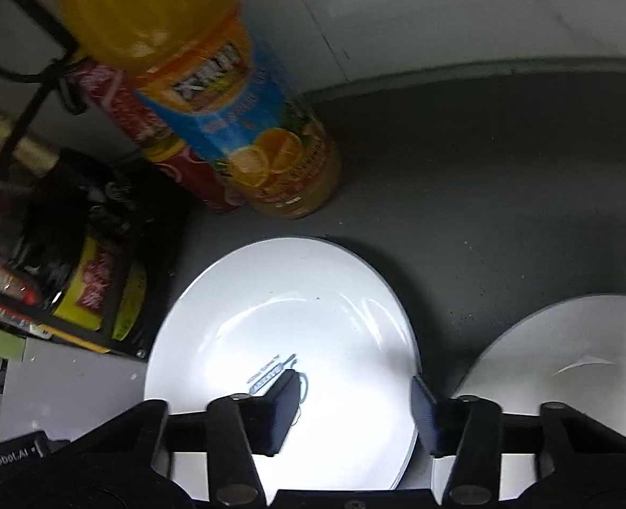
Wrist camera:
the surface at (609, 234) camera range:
19.5 centimetres
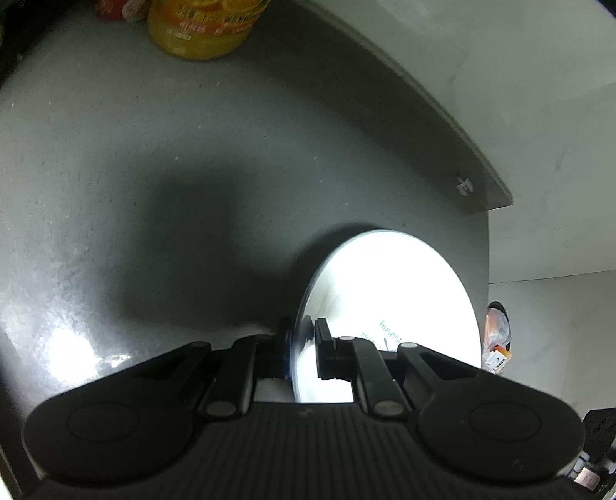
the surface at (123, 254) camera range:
13.1 centimetres
